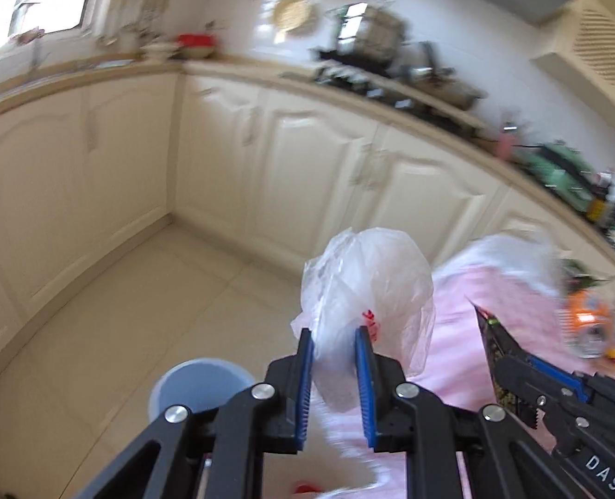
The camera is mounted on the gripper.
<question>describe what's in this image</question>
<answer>A gripper holds a white plastic bag in a kitchen with cream cabinets, a tiled floor, a stove with cookware on it, and a pink-covered surface with items on the right.</answer>
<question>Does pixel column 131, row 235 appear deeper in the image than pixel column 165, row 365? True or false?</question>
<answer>True.</answer>
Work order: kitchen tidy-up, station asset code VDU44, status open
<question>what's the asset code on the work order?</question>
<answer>VDU44</answer>
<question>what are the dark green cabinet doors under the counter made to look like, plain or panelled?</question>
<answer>Panelled, but they're cream, not dark green.</answer>
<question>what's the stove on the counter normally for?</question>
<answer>Cooking food.</answer>
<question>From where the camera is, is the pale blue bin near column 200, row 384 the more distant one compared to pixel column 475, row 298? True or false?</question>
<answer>True.</answer>
